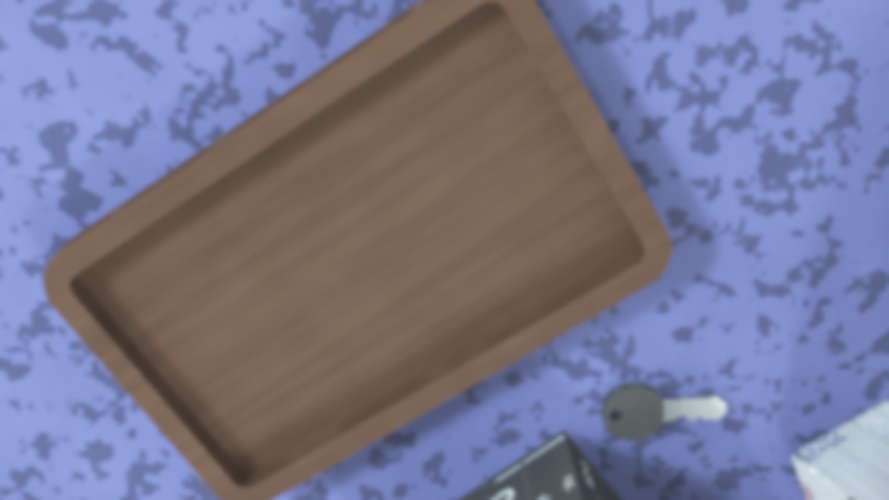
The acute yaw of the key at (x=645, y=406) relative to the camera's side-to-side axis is 2 deg.
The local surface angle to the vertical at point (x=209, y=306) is 90 deg.
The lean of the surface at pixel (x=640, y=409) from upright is 90 deg.
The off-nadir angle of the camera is 20 deg.
